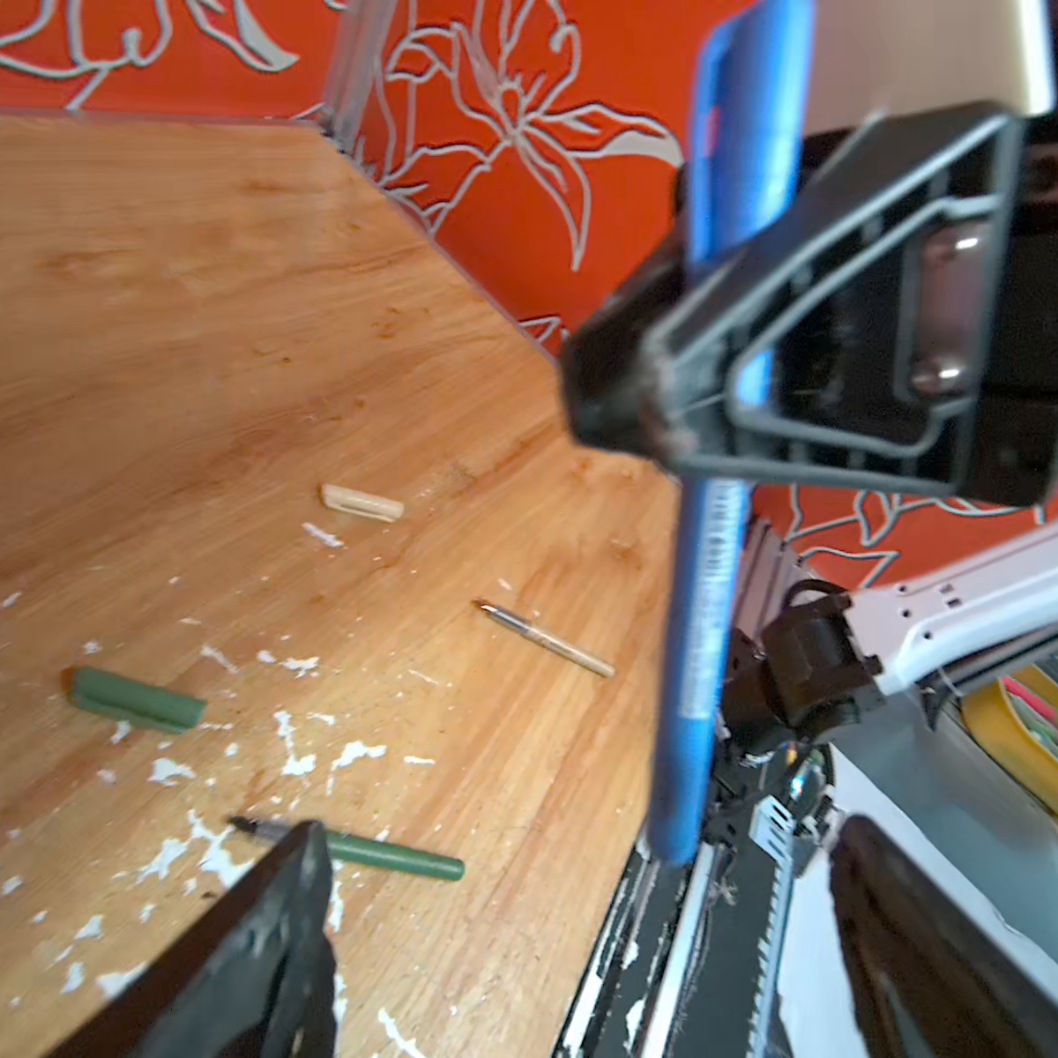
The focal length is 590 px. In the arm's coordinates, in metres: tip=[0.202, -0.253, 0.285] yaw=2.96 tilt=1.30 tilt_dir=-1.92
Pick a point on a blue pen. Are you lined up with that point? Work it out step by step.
Blue pen: pixel (753, 68)
Spot straight below the gripper: (256, 1048)
Gap right in the image ≈ -0.020 m (as if seen from straight overhead; perspective puts the point's pixel right of the landing spot)
Gap up in the image ≈ 0.074 m
Image right, in the arm's axes = (cos(yaw), sin(yaw)) = (cos(2.96), sin(2.96)) = (-0.984, 0.181)
Image up, in the arm's axes = (-sin(yaw), cos(yaw)) = (-0.181, -0.984)
Move = gap right × image right + gap up × image up = -0.020 × (-0.984, 0.181) + 0.074 × (-0.181, -0.984) = (0.006, -0.076) m
Target = tip + move = (0.202, -0.253) + (0.006, -0.076) = (0.208, -0.329) m
Length of the move = √(0.006² + (-0.076)²) = 0.076 m
Lined up (within 0.02 m)? 0.076 ≥ 0.02, so no
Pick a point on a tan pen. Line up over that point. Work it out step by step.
Tan pen: pixel (500, 614)
Spot straight below the gripper: (256, 1048)
Gap right in the image ≈ 0.089 m
Gap up in the image ≈ 0.239 m
Image right, in the arm's axes = (cos(yaw), sin(yaw)) = (cos(2.96), sin(2.96)) = (-0.984, 0.181)
Image up, in the arm's axes = (-sin(yaw), cos(yaw)) = (-0.181, -0.984)
Move = gap right × image right + gap up × image up = 0.089 × (-0.984, 0.181) + 0.239 × (-0.181, -0.984) = (-0.131, -0.219) m
Target = tip + move = (0.202, -0.253) + (-0.131, -0.219) = (0.071, -0.472) m
Length of the move = √((-0.131)² + (-0.219)²) = 0.255 m
Lined up before the move (within 0.02 m)? 0.255 ≥ 0.02, so no
